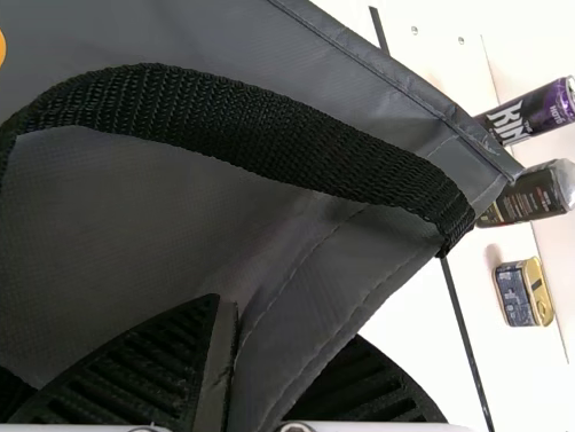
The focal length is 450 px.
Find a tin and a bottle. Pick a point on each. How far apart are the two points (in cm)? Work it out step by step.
Tin: pixel (521, 287), depth ≈ 63.9 cm
Bottle: pixel (549, 189), depth ≈ 55.7 cm
Difference in the image plane ≈ 12.6 cm
Depth difference = 63.9 - 55.7 = 8.2 cm
Total distance = sqrt(difference in the image plane^2 + depth difference^2) = sqrt(12.6^2 + 8.2^2) = 15.0 cm
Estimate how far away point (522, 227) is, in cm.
75.2
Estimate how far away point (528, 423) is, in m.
0.66
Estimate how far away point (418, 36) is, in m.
0.63
